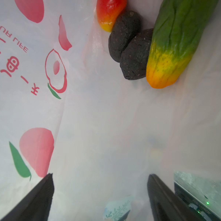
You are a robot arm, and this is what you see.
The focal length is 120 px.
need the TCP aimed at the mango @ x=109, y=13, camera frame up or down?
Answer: up
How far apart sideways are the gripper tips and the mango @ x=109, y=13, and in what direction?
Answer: right: 0.7 inches
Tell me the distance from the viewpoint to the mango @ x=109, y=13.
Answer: 8.2 inches
